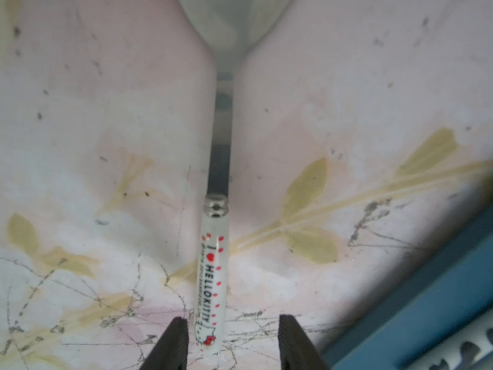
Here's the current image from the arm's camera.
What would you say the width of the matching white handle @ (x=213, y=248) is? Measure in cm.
1.3 cm.
